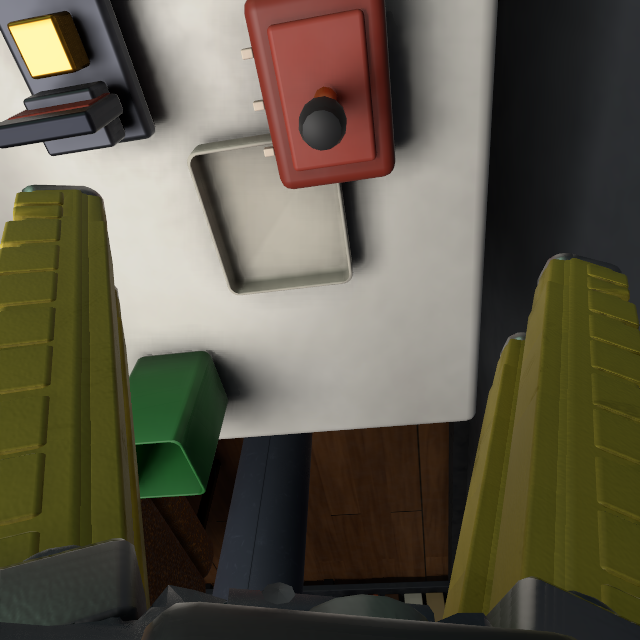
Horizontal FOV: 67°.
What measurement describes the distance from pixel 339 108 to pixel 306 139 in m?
0.025

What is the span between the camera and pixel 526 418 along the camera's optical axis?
0.091m

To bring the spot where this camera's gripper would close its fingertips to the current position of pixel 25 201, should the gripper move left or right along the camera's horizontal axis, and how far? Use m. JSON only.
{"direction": "left", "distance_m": 0.072}

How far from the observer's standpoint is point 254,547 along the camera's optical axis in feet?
2.598

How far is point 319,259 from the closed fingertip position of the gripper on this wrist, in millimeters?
318

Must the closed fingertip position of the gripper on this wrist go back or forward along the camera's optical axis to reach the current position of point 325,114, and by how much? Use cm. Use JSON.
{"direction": "forward", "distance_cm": 11.4}

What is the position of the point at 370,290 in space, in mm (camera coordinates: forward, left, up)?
(490, -52, 30)

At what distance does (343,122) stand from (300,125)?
0.080 ft

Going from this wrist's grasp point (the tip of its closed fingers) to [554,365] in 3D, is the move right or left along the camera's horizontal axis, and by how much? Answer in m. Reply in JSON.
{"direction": "right", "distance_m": 0.046}

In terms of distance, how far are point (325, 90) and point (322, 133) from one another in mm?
66

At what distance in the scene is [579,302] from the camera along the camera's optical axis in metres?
0.115

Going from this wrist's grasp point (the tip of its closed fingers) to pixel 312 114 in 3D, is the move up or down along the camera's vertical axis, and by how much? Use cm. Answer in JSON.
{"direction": "up", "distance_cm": 10.1}

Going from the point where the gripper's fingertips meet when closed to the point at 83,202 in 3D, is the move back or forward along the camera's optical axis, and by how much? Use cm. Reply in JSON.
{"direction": "back", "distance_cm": 2.6}

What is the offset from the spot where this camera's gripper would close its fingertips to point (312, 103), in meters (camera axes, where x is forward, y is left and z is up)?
(0.120, 0.005, 0.109)

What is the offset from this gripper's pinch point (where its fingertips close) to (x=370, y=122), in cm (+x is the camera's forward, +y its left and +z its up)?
(18.6, -3.4, 12.6)

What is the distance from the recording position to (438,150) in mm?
402

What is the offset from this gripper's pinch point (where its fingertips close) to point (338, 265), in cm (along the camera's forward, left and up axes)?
(31.8, -1.7, 4.1)

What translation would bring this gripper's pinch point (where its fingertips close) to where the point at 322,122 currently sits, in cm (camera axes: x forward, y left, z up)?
(11.5, 0.0, 9.7)

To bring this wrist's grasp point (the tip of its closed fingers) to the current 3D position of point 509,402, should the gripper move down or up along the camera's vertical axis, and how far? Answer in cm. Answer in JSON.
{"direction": "down", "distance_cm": 3.4}

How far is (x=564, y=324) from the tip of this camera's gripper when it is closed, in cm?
6.8
